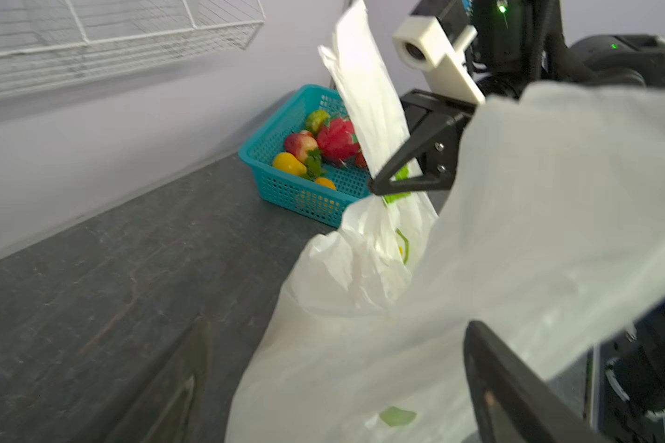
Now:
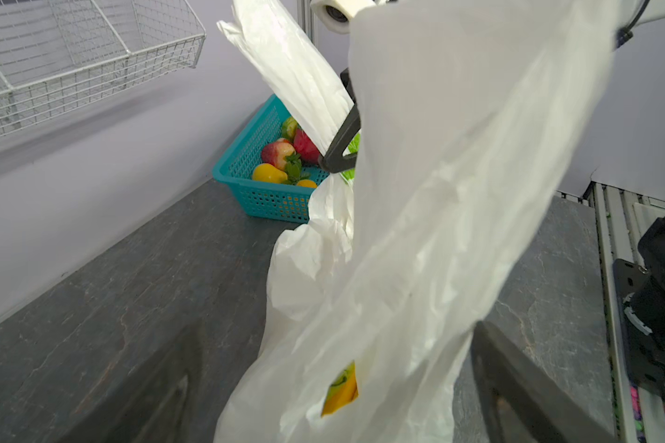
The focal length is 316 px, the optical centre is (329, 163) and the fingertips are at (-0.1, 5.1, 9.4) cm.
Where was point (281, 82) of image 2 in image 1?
[358, 109]
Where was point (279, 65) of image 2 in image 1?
[361, 95]
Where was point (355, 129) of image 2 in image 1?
[406, 160]
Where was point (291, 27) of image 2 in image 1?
[377, 61]
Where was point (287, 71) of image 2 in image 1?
[366, 101]
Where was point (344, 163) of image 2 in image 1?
[390, 188]
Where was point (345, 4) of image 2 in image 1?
[429, 48]
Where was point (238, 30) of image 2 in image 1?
[335, 57]
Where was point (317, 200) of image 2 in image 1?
[352, 213]
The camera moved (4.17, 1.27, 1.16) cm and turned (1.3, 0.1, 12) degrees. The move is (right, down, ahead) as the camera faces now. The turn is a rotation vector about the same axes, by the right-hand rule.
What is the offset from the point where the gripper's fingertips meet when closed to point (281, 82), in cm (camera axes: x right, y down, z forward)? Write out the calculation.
Same point in image 1: (358, 109)
Lens distortion: small
Without the rotation = (358, 109) rotated by (-1.3, -0.1, -12) degrees = (346, 112)
Shift in x = 346 - 281 = 65 px
Pixels from centre = 346 - 329 = 17 px
Depth = (focal length * move right - pixels from centre * move ahead) / shift = (316 * 4.17 - 17 * 1.16) / 65 = (1317.72 - 19.72) / 65 = 1298 / 65 = 20.0 cm
Right of the camera ≈ -3.0 cm
Down from the camera ≈ -4.8 cm
From the fingertips = (right, down, depth) - fingertips = (-3.0, -4.8, 20.0) - (-0.1, 5.1, 9.4) = (-2.9, -9.9, 10.6) cm
Between the fingers? no
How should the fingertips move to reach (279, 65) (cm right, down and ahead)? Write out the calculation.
Same point in image 1: (361, 95)
Lens distortion: small
Without the rotation = (361, 95) rotated by (-1.3, -0.1, -12) degrees = (346, 97)
Shift in x = 346 - 279 = 67 px
Pixels from centre = 346 - 329 = 17 px
Depth = (focal length * move right - pixels from centre * move ahead) / shift = (316 * 4.17 - 17 * 1.16) / 67 = (1317.72 - 19.72) / 67 = 1298 / 67 = 19.4 cm
Right of the camera ≈ -3.1 cm
Down from the camera ≈ -5.6 cm
From the fingertips = (right, down, depth) - fingertips = (-3.1, -5.6, 19.4) - (-0.1, 5.1, 9.4) = (-3.0, -10.7, 10.0) cm
Between the fingers? no
